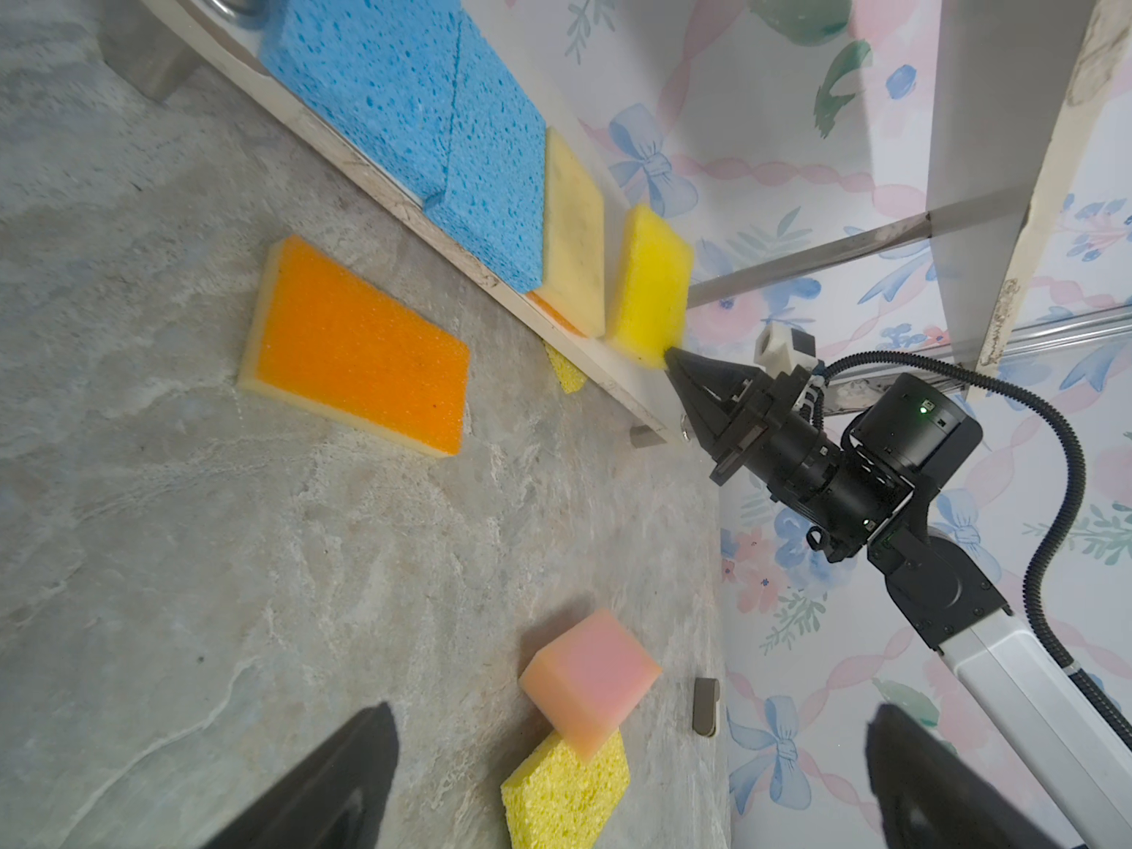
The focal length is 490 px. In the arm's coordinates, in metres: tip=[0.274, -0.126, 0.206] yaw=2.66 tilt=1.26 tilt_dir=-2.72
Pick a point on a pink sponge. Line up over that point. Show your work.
Pink sponge: pixel (590, 674)
Where the gripper would land: (141, 703)
Error right in the picture ≈ 0.237 m
Error up in the picture ≈ 0.004 m
Picture right, in the arm's axes = (cos(yaw), sin(yaw)) = (cos(2.66), sin(2.66)) = (-0.886, 0.463)
Picture up, in the arm's axes = (-sin(yaw), cos(yaw)) = (-0.463, -0.886)
Move = error right * picture right + error up * picture up = 0.237 * (-0.886, 0.463) + 0.004 * (-0.463, -0.886) = (-0.212, 0.106) m
Target = tip + move = (0.274, -0.126) + (-0.212, 0.106) = (0.062, -0.020) m
Distance to move = sqrt((-0.212)^2 + 0.106^2) = 0.237 m
Lined up already (within 0.02 m)? 0.237 >= 0.02, so no
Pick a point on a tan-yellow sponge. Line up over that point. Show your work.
Tan-yellow sponge: pixel (561, 796)
Where the gripper would land: (141, 703)
Error right in the picture ≈ 0.224 m
Error up in the picture ≈ -0.066 m
Picture right, in the arm's axes = (cos(yaw), sin(yaw)) = (cos(2.66), sin(2.66)) = (-0.886, 0.463)
Picture up, in the arm's axes = (-sin(yaw), cos(yaw)) = (-0.463, -0.886)
Move = error right * picture right + error up * picture up = 0.224 * (-0.886, 0.463) + (-0.066) * (-0.463, -0.886) = (-0.168, 0.162) m
Target = tip + move = (0.274, -0.126) + (-0.168, 0.162) = (0.106, 0.036) m
Distance to move = sqrt((-0.168)^2 + 0.162^2) = 0.233 m
Lined up already (within 0.02 m)? 0.233 >= 0.02, so no
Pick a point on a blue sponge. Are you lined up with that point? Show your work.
Blue sponge: pixel (360, 56)
Where the gripper would land: (141, 703)
Error right in the picture ≈ -0.026 m (as if seen from straight overhead; perspective puts the point's pixel right of the landing spot)
Error up in the picture ≈ 0.233 m
Picture right, in the arm's axes = (cos(yaw), sin(yaw)) = (cos(2.66), sin(2.66)) = (-0.886, 0.463)
Picture up, in the arm's axes = (-sin(yaw), cos(yaw)) = (-0.463, -0.886)
Move = error right * picture right + error up * picture up = -0.026 * (-0.886, 0.463) + 0.233 * (-0.463, -0.886) = (-0.085, -0.218) m
Target = tip + move = (0.274, -0.126) + (-0.085, -0.218) = (0.189, -0.344) m
Distance to move = sqrt((-0.085)^2 + (-0.218)^2) = 0.234 m
Lined up (within 0.02 m)? 0.234 >= 0.02, so no
